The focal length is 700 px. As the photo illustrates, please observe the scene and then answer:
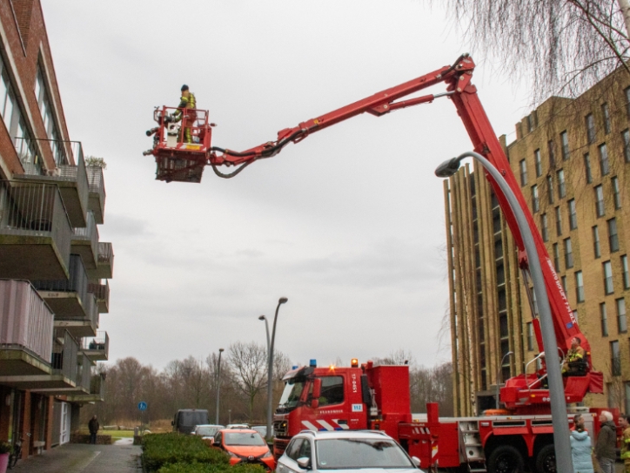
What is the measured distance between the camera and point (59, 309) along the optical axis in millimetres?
22960

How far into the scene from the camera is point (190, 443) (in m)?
15.8

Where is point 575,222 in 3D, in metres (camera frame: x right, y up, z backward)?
(17.80, 0.94, -48.97)

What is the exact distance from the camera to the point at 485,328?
195ft

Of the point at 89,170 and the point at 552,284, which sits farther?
the point at 89,170

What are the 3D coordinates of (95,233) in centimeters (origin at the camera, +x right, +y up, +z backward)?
(-824, 13, -2605)

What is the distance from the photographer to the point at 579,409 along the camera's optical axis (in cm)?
1535

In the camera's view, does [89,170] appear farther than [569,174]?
Yes

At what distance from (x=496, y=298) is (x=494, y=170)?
1957 inches

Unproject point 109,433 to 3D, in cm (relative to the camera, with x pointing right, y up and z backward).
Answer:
(-1891, -1807, -6358)

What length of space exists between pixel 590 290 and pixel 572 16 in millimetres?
38715

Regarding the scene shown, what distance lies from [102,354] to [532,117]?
2979cm

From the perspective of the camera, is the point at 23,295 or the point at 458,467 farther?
the point at 458,467

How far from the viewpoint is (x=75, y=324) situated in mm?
25820

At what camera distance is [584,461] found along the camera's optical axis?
1214 cm

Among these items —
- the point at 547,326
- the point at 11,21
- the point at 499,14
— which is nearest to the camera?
the point at 547,326

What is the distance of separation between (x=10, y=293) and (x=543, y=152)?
119 ft

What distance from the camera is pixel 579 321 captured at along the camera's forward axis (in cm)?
4722

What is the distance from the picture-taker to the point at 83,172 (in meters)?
21.0

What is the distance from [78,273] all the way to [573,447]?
1560cm

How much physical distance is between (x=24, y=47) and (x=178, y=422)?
26.4m

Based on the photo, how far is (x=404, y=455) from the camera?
1015 centimetres

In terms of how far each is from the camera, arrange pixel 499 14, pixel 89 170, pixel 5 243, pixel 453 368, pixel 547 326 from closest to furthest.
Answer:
pixel 547 326 → pixel 499 14 → pixel 5 243 → pixel 89 170 → pixel 453 368
